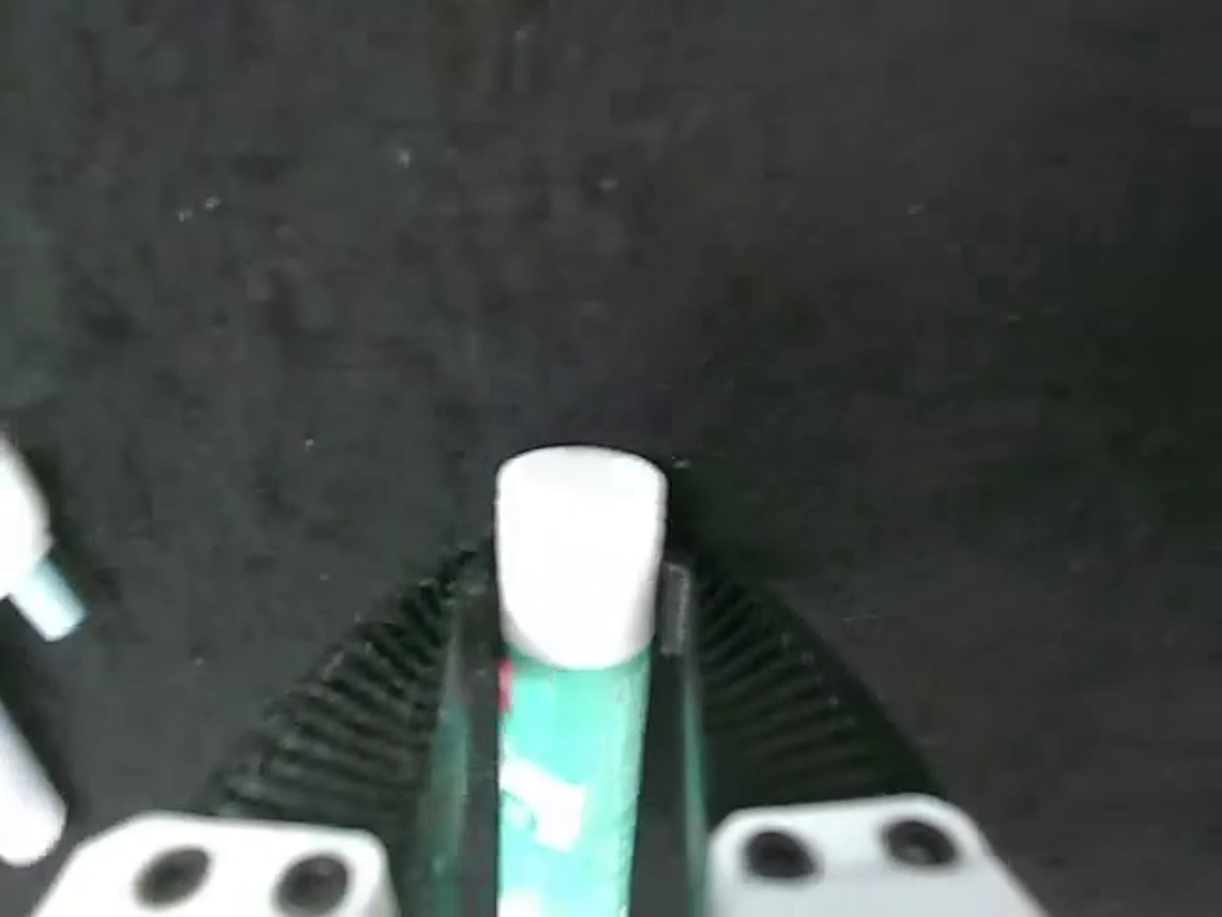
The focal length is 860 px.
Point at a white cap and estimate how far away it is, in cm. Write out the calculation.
Position in the image: (579, 535)
Edges: (581, 446), (581, 667)
Apparent size = 667 − 446 = 221 px
Physical size ≈ 3.0 cm
Depth = focal length × physical size ÷ apparent size = 860 × 3.0 ÷ 221 = 11.7 cm
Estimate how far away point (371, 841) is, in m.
0.081
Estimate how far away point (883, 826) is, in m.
0.079
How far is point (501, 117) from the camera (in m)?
0.092
